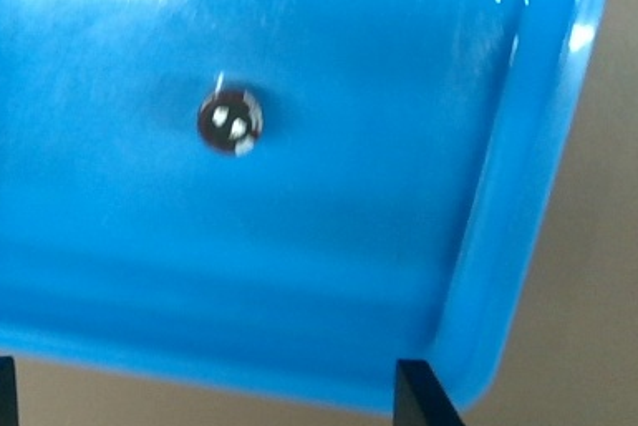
Is the capacitor @ 229,118 at a distance of less than 200 mm from the tips of the gripper fingers? (yes/no)
Answer: yes
Along the gripper's pointing direction, would the blue tray @ 491,295 lie beyond a 90 mm advance? (yes/no)
Answer: yes
I need to center on the blue tray @ 491,295. Shift left or right?
Answer: right
